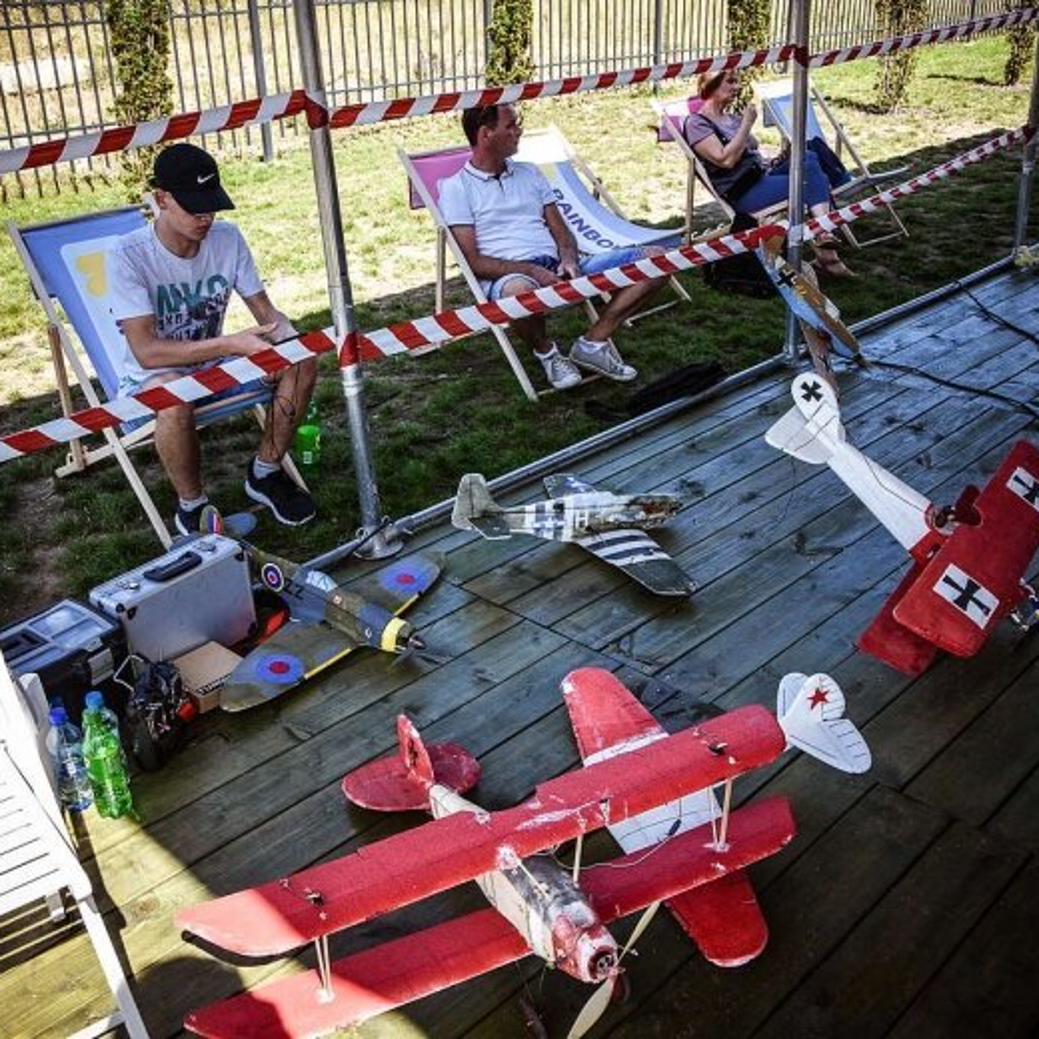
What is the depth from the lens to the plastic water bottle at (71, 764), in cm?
294.9
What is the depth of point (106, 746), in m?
2.879
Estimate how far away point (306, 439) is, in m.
4.967
